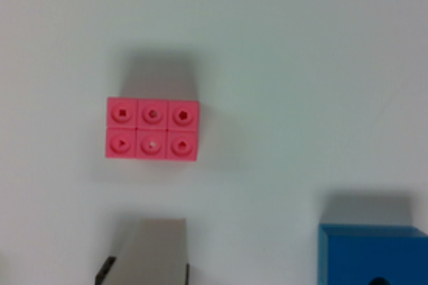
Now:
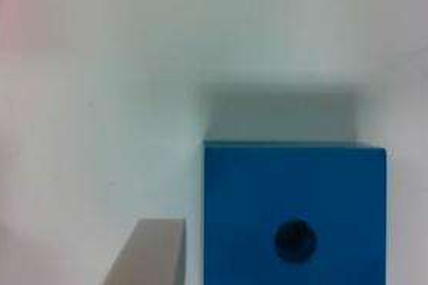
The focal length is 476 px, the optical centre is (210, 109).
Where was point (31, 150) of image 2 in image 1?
[219, 227]
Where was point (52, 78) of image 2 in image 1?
[230, 186]
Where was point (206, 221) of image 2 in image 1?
[329, 277]
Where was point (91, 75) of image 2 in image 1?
[252, 184]
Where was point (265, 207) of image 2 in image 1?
[362, 270]
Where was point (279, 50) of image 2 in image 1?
[364, 170]
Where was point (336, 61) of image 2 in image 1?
[399, 177]
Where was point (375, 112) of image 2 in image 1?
[423, 208]
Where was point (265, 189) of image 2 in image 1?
[362, 259]
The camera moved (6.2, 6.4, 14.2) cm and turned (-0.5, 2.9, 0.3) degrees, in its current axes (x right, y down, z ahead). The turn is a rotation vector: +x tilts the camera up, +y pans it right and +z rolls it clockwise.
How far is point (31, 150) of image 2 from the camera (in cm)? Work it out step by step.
Match in image 1: (219, 227)
Lens distortion: small
With the camera's turn undone = (219, 227) rotated by (0.5, -2.9, -0.3) degrees = (196, 223)
Parallax in x = 196 - 31 = 165 px
Pixels from centre = 196 - 210 = -14 px
Depth = (focal length * move right - pixels from centre * move ahead) / parallax = (476 * 6.2 - (-14) * 14.2) / 165 = (2951.2 - (-198.8)) / 165 = 3150 / 165 = 19.1 cm
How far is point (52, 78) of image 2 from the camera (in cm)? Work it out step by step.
Match in image 1: (230, 186)
Lens distortion: small
With the camera's turn undone = (230, 186) rotated by (0.5, -2.9, -0.3) degrees = (206, 182)
Parallax in x = 206 - 52 = 154 px
Pixels from centre = 206 - 210 = -4 px
Depth = (focal length * move right - pixels from centre * move ahead) / parallax = (476 * 6.2 - (-4) * 14.2) / 154 = (2951.2 - (-56.8)) / 154 = 3008 / 154 = 19.5 cm
